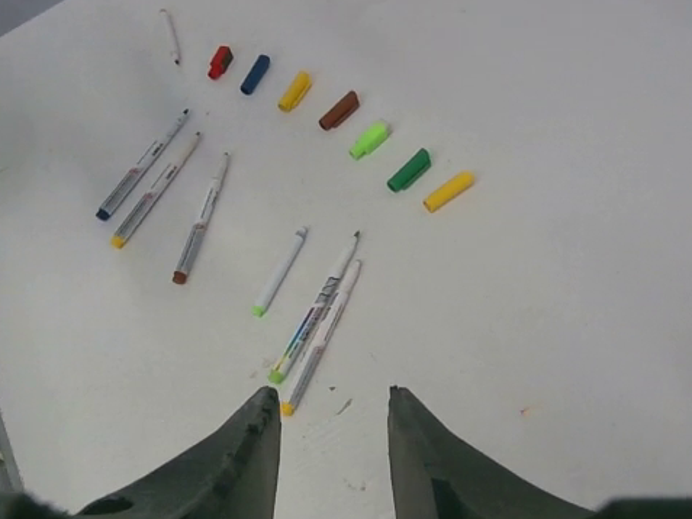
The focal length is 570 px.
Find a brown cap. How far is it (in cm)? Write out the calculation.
Location: (348, 103)
Edges: (323, 128), (357, 95)
Apparent size = √((357 - 323)² + (128 - 95)²) = 47 px
Actual size ≈ 4.3 cm
Distance = focal length · actual size / apparent size = 570 · 4.3 / 47 = 52.1 cm
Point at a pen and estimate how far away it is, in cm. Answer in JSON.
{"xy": [195, 241], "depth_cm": 46.4}
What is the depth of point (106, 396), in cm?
43.1
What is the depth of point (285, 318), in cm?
42.7
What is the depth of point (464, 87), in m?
0.483
